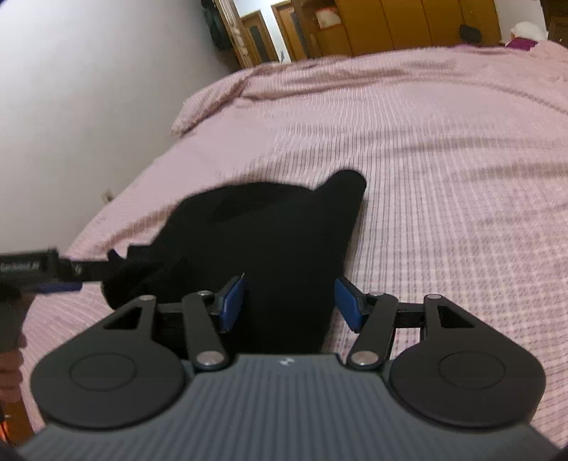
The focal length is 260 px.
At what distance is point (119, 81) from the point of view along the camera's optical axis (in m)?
1.452

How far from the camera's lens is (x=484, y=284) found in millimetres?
163

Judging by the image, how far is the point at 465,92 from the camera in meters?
0.466

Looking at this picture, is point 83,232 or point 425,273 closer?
point 425,273

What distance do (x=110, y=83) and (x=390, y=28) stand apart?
97.44 inches

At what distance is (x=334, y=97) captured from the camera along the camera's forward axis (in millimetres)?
679

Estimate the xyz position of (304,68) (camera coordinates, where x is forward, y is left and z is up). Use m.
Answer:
(0.919, -0.062, 0.596)

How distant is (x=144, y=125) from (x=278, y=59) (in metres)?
1.981

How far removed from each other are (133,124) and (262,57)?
77.59 inches

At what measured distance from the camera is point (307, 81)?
2.675 ft

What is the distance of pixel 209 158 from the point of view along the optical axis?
0.567 meters

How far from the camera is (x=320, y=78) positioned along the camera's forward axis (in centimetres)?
79.8

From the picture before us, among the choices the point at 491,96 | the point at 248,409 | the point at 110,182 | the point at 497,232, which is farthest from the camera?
the point at 110,182

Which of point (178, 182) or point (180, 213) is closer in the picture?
point (180, 213)

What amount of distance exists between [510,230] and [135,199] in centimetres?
68.4

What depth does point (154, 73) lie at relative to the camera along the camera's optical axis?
5.765 feet

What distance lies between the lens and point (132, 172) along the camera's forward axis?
1.616m

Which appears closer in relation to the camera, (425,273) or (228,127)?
(425,273)

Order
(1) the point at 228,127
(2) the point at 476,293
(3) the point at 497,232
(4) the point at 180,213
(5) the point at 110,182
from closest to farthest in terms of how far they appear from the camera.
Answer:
1. (2) the point at 476,293
2. (3) the point at 497,232
3. (4) the point at 180,213
4. (1) the point at 228,127
5. (5) the point at 110,182

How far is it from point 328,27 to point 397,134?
2.598 m

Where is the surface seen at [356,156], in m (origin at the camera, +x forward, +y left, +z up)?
(0.373, -0.100, 0.092)

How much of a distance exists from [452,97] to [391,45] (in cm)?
221.1

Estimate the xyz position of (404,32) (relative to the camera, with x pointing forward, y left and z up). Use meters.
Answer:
(1.874, -1.123, 1.806)
